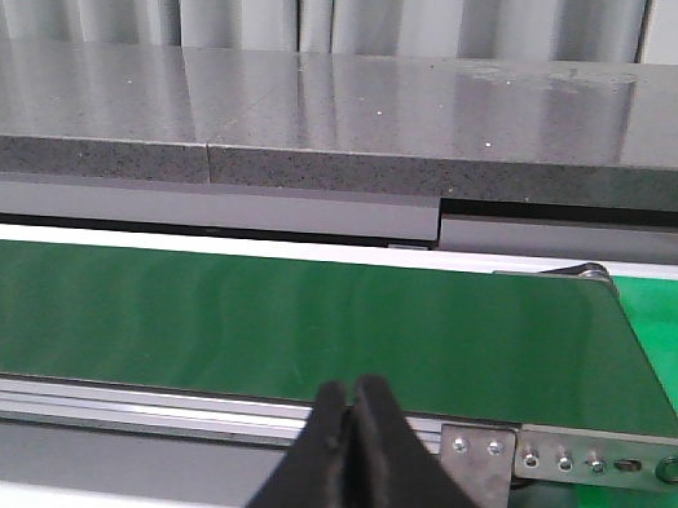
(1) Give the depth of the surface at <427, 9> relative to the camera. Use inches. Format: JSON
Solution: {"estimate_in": 41.2}
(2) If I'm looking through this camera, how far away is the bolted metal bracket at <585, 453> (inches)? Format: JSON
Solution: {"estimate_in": 11.1}
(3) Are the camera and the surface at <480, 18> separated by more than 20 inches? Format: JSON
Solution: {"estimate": true}
